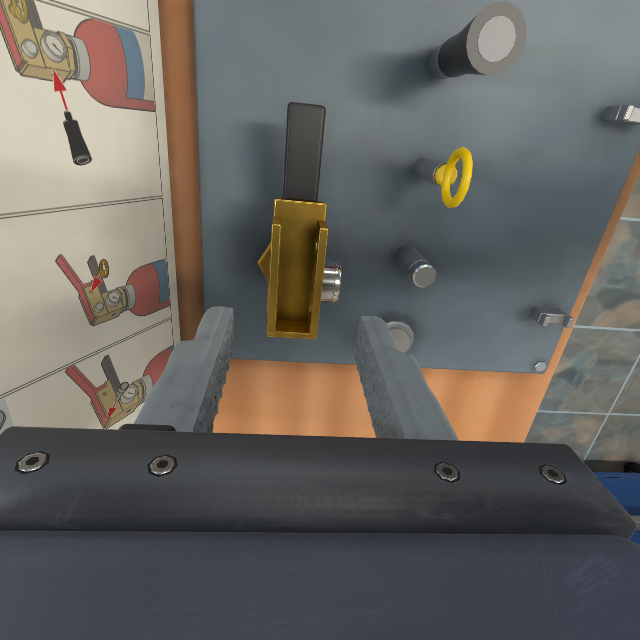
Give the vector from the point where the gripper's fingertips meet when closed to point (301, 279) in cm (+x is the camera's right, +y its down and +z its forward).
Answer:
(0.1, -2.6, 3.6)

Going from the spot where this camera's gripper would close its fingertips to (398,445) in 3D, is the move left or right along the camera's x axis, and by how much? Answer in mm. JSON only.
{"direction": "right", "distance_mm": 25}

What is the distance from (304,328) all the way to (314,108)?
105 millimetres

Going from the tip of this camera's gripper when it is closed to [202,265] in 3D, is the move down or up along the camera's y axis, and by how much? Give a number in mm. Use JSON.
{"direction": "up", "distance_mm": 41}

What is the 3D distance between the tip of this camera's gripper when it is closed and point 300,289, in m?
0.044

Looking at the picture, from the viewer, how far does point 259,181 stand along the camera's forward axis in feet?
0.774

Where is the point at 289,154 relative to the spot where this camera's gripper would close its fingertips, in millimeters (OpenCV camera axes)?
(-5, -85, 24)

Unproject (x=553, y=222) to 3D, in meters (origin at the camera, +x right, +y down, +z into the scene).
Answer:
(0.155, -0.065, 0.259)

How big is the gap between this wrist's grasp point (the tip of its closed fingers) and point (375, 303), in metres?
0.125

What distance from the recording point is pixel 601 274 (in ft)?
3.864

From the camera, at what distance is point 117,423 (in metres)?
0.250

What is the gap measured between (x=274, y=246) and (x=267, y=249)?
5.7cm

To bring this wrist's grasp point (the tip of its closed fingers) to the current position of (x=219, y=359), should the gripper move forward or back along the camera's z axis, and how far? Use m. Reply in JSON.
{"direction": "back", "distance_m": 0.036}

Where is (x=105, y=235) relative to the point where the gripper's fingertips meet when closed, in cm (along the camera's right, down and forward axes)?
(-10.4, -5.0, 4.3)

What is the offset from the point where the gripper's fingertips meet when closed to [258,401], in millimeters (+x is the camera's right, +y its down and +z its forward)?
(-40, 61, 155)

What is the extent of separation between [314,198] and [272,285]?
51mm

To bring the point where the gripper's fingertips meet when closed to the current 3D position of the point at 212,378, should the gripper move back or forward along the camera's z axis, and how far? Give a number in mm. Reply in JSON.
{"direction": "back", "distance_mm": 49}

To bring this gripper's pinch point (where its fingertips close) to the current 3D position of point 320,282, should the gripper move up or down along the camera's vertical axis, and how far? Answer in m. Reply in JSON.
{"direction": "up", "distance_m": 0.023}

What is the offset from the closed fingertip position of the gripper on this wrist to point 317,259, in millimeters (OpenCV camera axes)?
(9, -33, 14)

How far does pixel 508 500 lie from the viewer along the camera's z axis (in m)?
0.067
